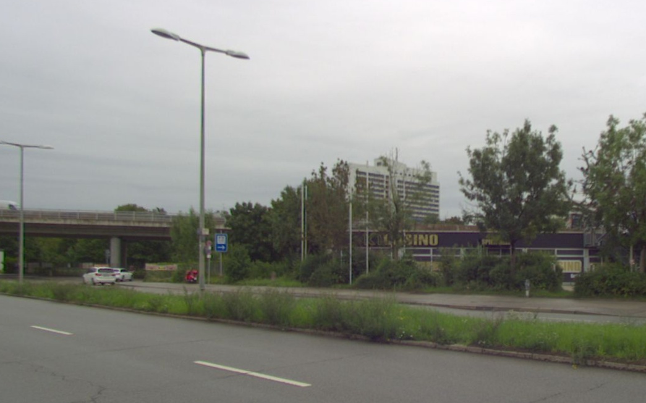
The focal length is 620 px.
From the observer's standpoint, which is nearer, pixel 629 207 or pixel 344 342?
pixel 344 342

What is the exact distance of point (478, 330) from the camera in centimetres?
955

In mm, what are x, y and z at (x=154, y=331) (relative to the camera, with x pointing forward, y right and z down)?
(13273, -3445, 2654)

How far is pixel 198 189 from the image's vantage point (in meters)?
20.6

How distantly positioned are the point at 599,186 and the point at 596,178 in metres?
0.57

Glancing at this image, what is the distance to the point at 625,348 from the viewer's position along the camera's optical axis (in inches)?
299

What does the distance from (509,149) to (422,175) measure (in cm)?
880

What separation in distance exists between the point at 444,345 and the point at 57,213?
8400cm

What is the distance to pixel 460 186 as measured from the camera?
3119 cm

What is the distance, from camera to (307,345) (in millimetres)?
10406

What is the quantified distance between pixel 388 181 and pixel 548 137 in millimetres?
10798

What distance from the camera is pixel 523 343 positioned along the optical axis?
877 centimetres

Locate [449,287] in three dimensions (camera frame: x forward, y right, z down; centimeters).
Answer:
(3374, 710, 464)

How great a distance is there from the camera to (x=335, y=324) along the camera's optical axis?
1236cm

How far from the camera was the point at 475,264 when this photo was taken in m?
33.0

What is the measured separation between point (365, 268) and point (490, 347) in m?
33.3

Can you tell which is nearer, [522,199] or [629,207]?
[629,207]

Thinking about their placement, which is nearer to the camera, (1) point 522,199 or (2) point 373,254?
(1) point 522,199

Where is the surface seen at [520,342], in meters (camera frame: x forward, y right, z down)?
(8.82, 2.95, 2.06)

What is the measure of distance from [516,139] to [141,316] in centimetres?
2020

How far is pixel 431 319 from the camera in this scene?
36.7 feet

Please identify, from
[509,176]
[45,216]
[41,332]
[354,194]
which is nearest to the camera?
[41,332]

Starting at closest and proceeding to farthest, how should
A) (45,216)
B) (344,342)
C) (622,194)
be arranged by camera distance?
1. (344,342)
2. (622,194)
3. (45,216)
